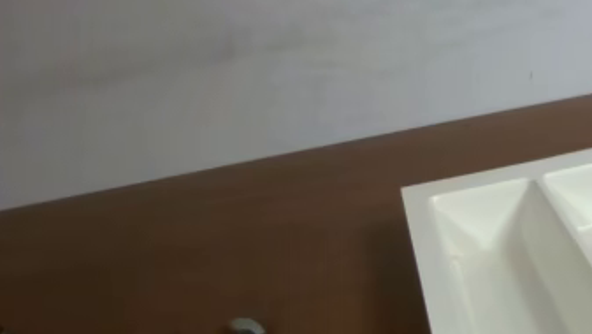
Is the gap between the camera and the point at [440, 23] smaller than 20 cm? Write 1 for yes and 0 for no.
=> 0
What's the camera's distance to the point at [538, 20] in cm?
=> 55.5 cm
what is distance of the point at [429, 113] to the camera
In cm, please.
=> 60.7 cm
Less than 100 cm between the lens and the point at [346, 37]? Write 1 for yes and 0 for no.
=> 1
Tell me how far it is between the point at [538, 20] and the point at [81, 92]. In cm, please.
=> 47.4 cm
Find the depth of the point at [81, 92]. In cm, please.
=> 63.9 cm
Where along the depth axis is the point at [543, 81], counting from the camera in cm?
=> 58.0 cm
